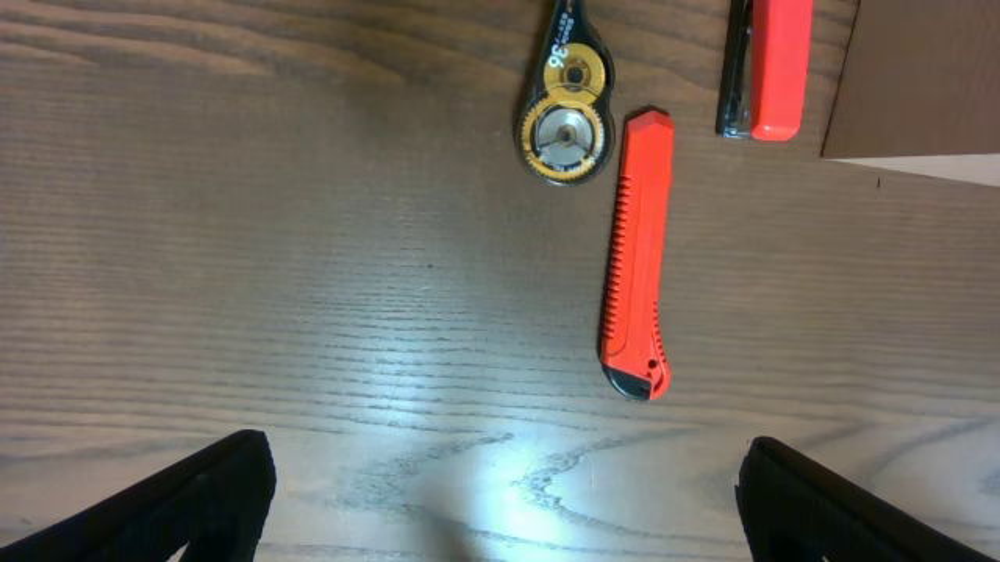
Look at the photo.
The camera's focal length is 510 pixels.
[request] What lateral offset separates the red utility knife at (633, 358) from the gripper's fingertips? Give it in centimeters. Tell me briefly.
[reply] Should be 6.8cm right.
[request] In gripper-forward terms, how far away is the red utility knife at (633, 358) from the tips? Give it in centimeters. Tell me briefly.
[reply] The red utility knife at (633, 358) is 15.0cm ahead.
